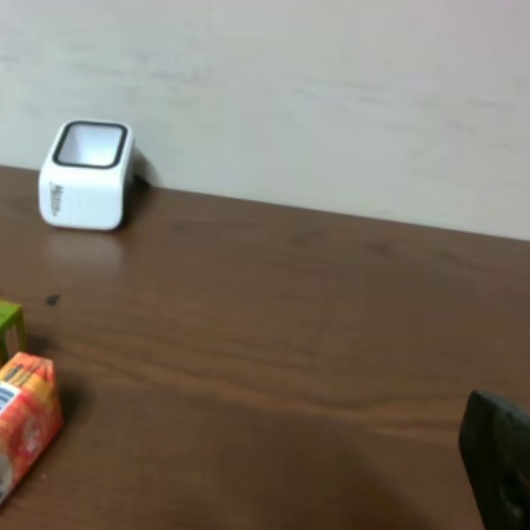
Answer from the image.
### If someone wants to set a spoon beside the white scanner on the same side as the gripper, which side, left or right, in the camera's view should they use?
right

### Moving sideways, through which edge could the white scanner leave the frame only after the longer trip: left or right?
right

